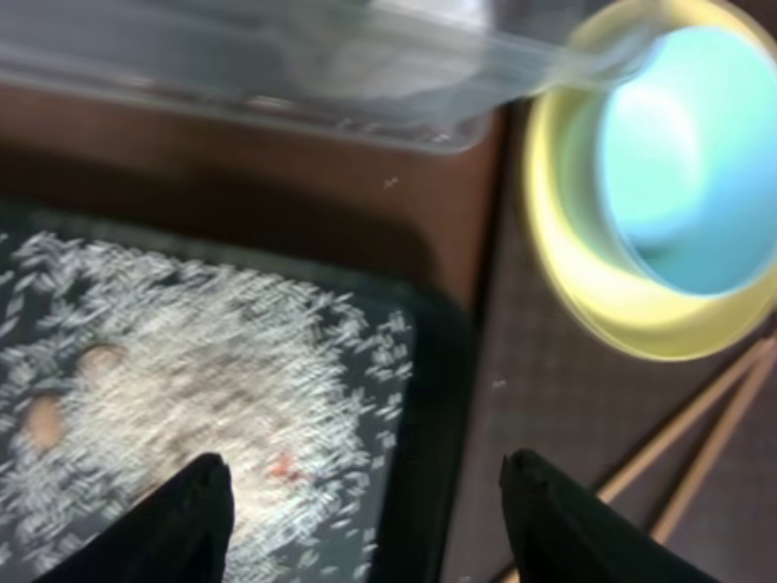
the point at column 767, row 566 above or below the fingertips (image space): below
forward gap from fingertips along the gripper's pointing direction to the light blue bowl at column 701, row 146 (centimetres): 22
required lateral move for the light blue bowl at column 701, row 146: right
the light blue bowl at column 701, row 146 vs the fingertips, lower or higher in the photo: higher
